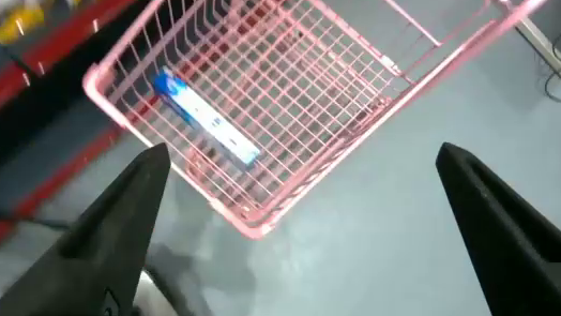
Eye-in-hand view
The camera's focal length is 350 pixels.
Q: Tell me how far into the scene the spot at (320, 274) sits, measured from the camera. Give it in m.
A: From where the picture was taken, the spot at (320, 274) is about 1.158 metres away.
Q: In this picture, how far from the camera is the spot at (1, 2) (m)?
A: The distance between the lens and the spot at (1, 2) is 0.668 metres.
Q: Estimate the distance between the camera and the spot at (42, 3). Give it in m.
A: Looking through the camera, the spot at (42, 3) is about 0.682 metres away.
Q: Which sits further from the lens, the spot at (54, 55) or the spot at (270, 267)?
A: Out of the spot at (270, 267) and the spot at (54, 55), the one further from the camera is the spot at (270, 267).
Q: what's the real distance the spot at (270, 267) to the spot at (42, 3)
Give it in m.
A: The Euclidean distance from the spot at (270, 267) to the spot at (42, 3) measures 0.922 metres.
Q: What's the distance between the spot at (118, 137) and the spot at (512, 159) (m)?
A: The straight-line distance between the spot at (118, 137) and the spot at (512, 159) is 1.379 metres.
